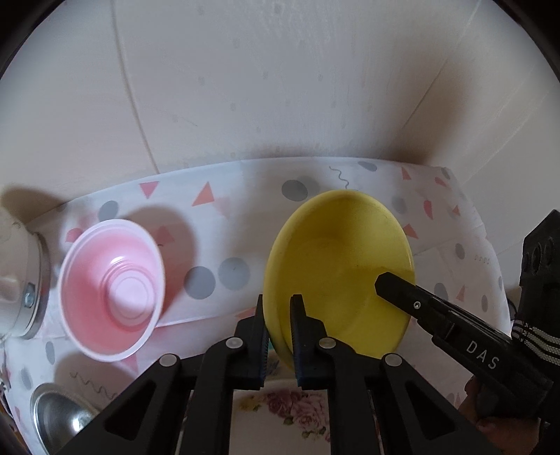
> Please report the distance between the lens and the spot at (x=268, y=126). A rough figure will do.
22 cm
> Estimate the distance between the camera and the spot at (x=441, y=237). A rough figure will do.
25 cm
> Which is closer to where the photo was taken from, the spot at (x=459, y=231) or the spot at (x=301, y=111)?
the spot at (x=301, y=111)
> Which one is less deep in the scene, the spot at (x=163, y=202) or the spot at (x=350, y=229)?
the spot at (x=350, y=229)
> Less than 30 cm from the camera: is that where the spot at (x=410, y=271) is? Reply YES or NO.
YES
